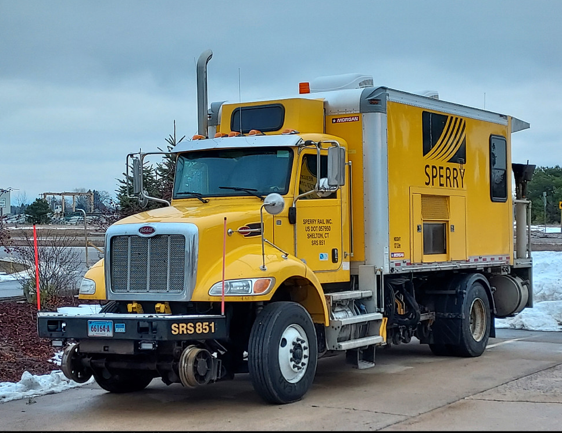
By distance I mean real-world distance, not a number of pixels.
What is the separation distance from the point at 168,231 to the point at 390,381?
378 centimetres

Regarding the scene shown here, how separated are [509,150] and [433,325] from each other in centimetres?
368

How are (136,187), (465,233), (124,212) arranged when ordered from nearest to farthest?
(136,187) → (465,233) → (124,212)

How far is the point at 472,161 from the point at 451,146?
2.44 ft

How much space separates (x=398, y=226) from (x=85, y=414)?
500 centimetres

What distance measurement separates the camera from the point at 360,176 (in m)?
11.1

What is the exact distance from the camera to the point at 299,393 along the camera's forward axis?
361 inches

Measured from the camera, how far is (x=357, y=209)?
36.6 feet

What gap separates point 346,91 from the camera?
449 inches

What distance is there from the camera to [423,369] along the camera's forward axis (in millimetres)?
11774

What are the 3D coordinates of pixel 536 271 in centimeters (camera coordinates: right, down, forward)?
(752, 162, 2393)

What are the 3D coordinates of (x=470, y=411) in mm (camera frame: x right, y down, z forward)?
(1974, 2031, 8485)

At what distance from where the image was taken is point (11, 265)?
20446 millimetres

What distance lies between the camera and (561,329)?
634 inches

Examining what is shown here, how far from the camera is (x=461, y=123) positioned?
13098 millimetres

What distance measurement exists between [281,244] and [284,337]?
3.98 feet

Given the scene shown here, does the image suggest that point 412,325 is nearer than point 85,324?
No

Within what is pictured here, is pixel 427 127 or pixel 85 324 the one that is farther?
pixel 427 127

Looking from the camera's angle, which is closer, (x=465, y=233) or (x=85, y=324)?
(x=85, y=324)

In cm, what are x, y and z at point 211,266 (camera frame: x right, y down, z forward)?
(-76, 55, 892)

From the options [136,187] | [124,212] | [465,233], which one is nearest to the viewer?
[136,187]

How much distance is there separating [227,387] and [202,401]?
995mm

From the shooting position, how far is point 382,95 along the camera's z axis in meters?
11.2
